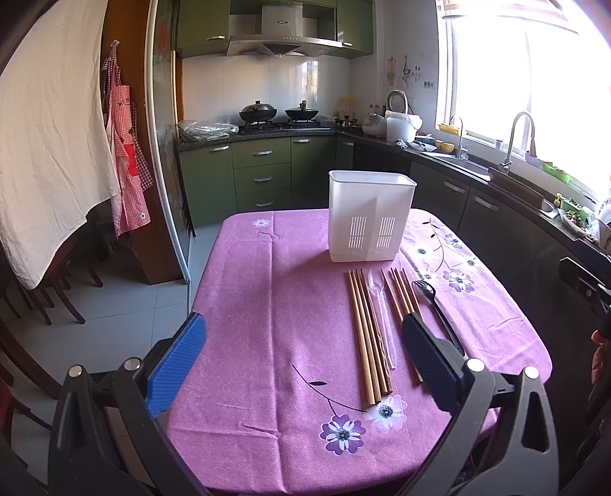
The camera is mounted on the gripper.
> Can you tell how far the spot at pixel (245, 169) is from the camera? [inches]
68.3 inches.
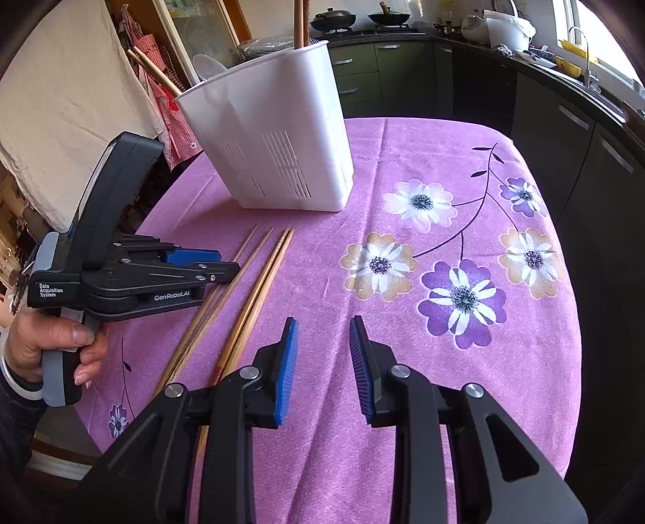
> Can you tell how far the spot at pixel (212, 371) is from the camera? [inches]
7.0 inches.
